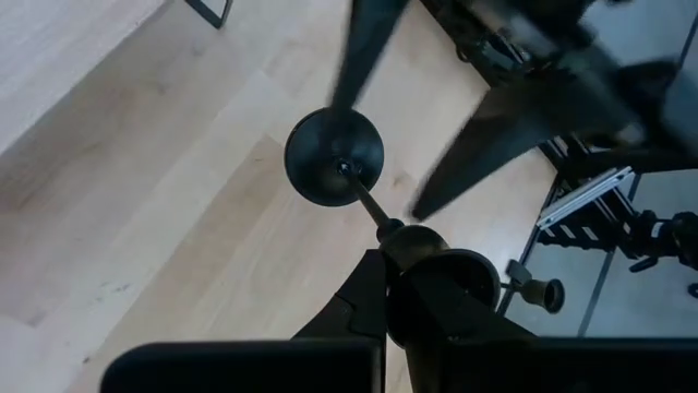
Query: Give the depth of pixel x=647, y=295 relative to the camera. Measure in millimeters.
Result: 2486 mm
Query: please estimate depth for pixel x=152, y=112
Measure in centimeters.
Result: 31.9 cm
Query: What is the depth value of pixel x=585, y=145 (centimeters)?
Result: 59.4 cm
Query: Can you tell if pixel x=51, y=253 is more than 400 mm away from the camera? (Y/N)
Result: N
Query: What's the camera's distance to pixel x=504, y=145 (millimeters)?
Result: 129 mm
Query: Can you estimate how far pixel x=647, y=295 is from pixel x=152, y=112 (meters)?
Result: 3.239 m
